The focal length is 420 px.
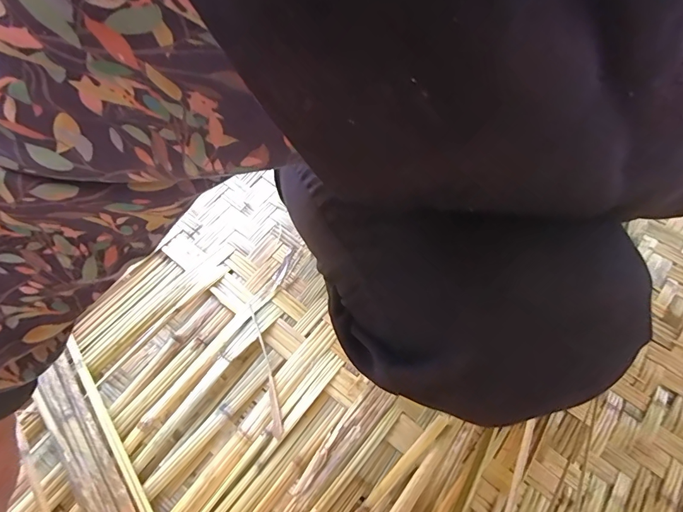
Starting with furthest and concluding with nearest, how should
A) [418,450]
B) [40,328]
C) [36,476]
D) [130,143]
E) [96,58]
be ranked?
[36,476]
[418,450]
[40,328]
[130,143]
[96,58]

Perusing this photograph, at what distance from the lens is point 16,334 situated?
0.974ft

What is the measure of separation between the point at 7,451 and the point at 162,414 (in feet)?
0.487

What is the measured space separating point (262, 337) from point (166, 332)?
0.403 feet

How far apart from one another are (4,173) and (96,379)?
34.7 cm

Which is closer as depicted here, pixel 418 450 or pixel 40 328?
pixel 40 328

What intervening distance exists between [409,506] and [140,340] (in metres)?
0.353

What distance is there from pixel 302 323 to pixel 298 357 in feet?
0.149

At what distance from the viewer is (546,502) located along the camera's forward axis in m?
0.430

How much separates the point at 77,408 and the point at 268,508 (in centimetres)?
23.5

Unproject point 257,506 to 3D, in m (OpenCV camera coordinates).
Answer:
(-0.089, 0.265, 0.441)

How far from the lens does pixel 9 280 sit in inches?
10.56

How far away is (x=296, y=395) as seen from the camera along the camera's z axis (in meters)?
0.489

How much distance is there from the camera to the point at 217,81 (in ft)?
0.575

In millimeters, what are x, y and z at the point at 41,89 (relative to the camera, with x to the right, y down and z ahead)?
(-133, -74, 185)

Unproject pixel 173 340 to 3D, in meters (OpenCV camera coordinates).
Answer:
(-0.207, 0.105, 0.517)

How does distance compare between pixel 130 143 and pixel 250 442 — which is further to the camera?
pixel 250 442

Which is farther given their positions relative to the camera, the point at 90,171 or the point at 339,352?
the point at 339,352

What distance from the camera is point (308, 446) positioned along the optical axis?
46.7 cm

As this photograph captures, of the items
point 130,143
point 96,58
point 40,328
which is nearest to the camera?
point 96,58

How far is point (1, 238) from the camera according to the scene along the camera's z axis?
25.9 centimetres

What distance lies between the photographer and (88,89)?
18.3 cm

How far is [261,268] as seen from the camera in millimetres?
566
